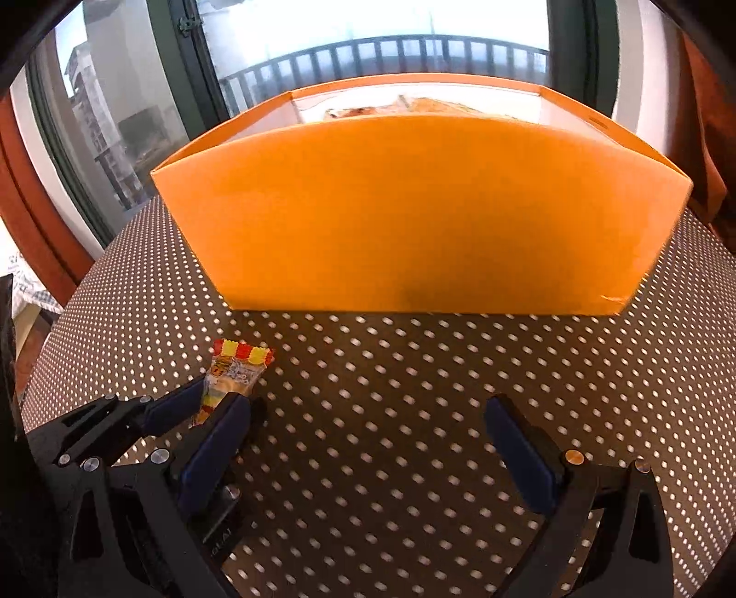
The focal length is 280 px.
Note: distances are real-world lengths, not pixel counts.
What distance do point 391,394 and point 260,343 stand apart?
9.1cm

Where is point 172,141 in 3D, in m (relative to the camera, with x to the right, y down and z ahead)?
(-1.399, -1.247, 1.402)

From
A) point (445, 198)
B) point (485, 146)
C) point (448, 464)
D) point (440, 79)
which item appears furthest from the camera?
point (440, 79)

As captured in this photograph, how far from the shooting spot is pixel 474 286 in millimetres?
134

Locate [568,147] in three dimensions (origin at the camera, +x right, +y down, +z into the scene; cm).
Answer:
(7.1, -5.8, 6.7)

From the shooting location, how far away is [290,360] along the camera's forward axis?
0.542 feet

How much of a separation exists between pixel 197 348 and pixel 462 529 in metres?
0.20

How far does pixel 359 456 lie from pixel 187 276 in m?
0.23

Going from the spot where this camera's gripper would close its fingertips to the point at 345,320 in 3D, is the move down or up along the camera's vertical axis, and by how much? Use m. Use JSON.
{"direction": "up", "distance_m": 0.032}

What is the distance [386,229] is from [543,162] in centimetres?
6.9

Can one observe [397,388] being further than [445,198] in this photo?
Yes

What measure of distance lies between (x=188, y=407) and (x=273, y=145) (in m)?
0.14

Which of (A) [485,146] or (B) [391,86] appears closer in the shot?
(A) [485,146]

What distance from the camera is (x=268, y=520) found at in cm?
10.8

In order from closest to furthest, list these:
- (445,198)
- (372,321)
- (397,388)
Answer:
(445,198) → (397,388) → (372,321)

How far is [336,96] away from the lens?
0.812 feet

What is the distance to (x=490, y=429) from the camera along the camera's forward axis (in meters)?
0.10

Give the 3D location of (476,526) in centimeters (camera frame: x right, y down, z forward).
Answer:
(5.0, 9.7, 9.5)

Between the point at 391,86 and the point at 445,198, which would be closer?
the point at 445,198

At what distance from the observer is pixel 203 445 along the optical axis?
0.249ft

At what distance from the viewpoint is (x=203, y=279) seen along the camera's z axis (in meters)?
0.23

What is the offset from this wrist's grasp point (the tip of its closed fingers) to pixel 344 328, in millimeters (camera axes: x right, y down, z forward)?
(-14, -28, 46)

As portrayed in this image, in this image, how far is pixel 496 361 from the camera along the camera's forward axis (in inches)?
5.76

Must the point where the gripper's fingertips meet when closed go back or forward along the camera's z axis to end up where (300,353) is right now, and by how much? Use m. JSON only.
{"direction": "forward", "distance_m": 0.038}

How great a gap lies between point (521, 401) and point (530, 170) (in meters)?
0.11

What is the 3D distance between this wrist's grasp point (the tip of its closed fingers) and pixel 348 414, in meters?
0.02

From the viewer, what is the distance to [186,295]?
0.22 metres
